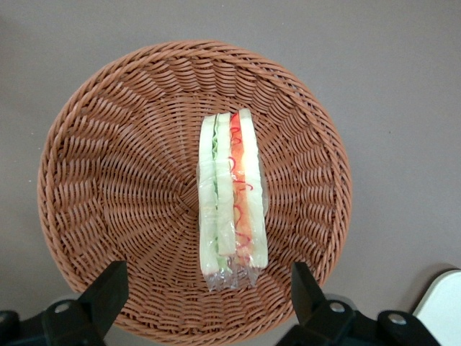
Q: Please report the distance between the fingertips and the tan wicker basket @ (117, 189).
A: 179 mm
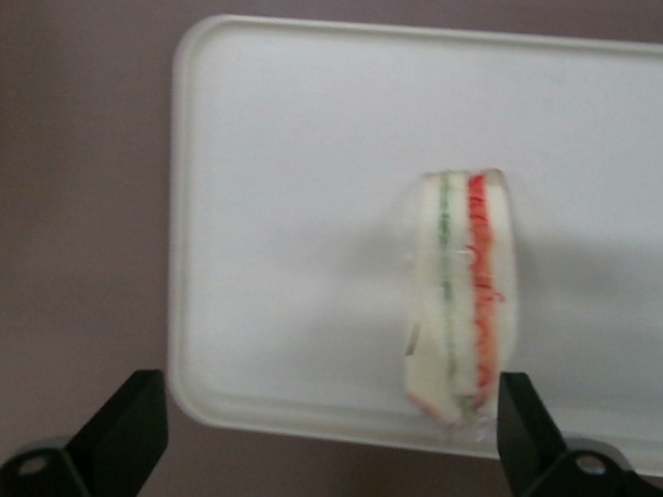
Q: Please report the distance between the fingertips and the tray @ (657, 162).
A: 264 mm
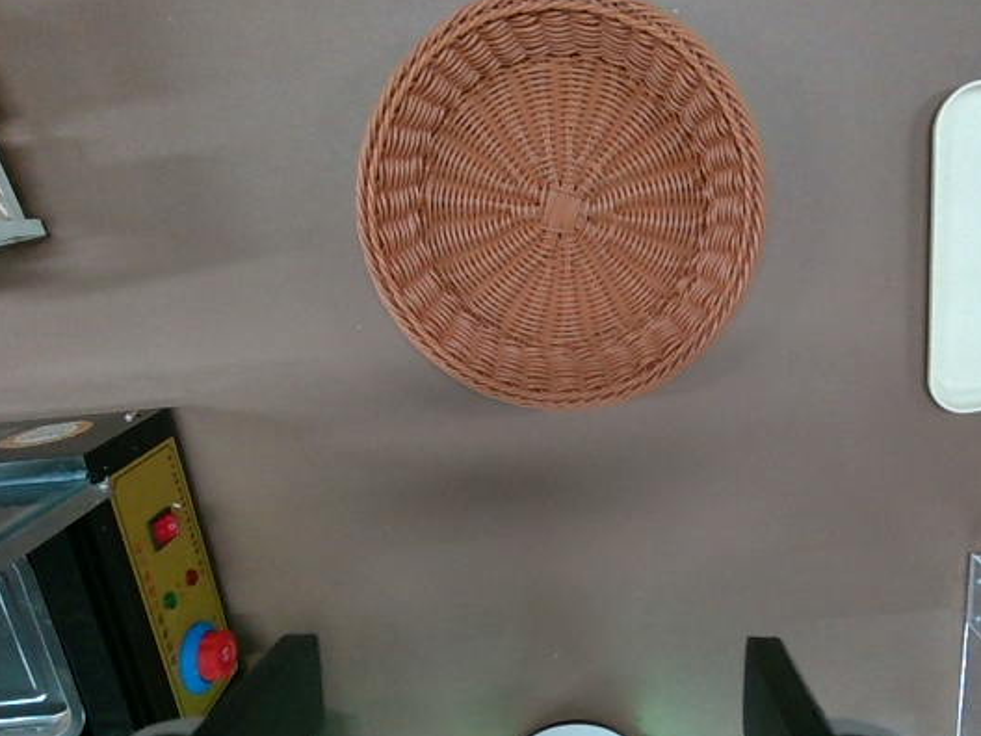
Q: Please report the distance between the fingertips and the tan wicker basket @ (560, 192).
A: 449 mm
